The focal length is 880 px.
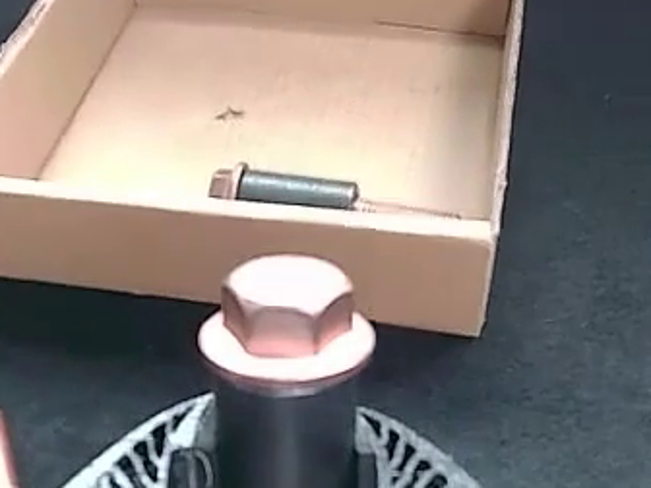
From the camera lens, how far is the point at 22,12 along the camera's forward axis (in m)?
0.348

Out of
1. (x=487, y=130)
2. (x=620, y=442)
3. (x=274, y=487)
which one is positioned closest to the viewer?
(x=274, y=487)

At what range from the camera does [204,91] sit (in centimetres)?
30.6

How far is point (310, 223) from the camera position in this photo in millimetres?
214

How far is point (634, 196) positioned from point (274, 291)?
0.197 meters

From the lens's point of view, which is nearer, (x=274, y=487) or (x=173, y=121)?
(x=274, y=487)

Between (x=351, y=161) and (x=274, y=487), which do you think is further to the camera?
(x=351, y=161)

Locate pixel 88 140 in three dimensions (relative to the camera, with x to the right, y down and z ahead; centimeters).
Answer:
(-7.9, -3.4, 29.2)

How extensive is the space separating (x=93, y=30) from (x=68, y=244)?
10.1cm

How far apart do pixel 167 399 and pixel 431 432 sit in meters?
0.069

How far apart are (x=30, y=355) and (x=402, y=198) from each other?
0.386 ft

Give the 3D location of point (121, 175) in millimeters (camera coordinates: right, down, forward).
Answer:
(-65, -22, 280)

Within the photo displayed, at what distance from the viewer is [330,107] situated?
29.8 centimetres

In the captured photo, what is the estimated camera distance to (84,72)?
0.301 meters

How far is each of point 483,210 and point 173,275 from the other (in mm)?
93

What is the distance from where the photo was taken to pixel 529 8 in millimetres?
337

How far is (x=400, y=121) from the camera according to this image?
292 mm

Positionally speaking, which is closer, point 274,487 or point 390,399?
point 274,487

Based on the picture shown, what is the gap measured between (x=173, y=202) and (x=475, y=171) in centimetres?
10.1

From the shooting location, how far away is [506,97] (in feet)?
0.815

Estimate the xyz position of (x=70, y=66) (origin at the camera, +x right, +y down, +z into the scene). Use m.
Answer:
(-0.084, -0.059, 0.292)

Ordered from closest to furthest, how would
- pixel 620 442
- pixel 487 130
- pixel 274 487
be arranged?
pixel 274 487 → pixel 620 442 → pixel 487 130

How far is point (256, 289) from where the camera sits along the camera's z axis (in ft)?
0.326
